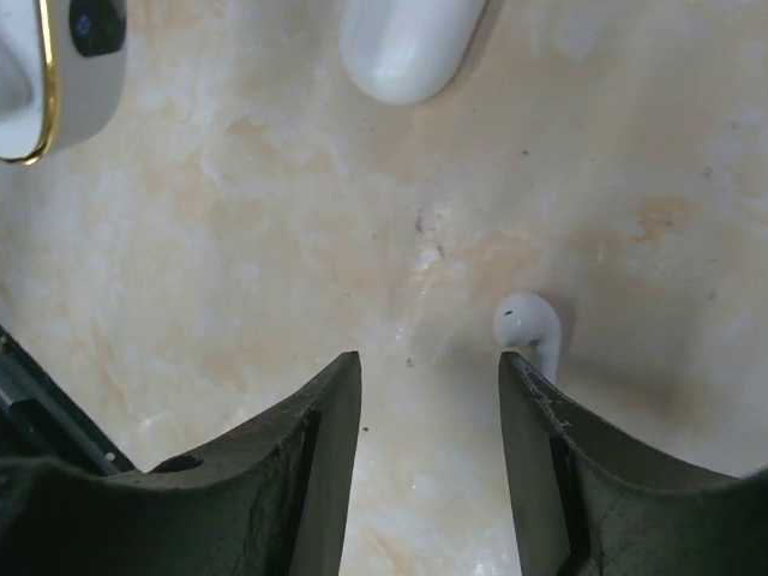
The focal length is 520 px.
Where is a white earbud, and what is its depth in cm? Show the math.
Position in the image: (527, 323)
Endpoints: (499, 305), (559, 349)
Span in the image = √((559 − 499)² + (349 − 305)²) = 74 px
True span ≈ 2.2 cm
Depth = focal length × true span / span in the image = 520 × 2.2 / 74 = 15.5 cm
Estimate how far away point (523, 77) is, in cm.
14.7
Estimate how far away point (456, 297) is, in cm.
16.4
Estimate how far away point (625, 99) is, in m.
0.135
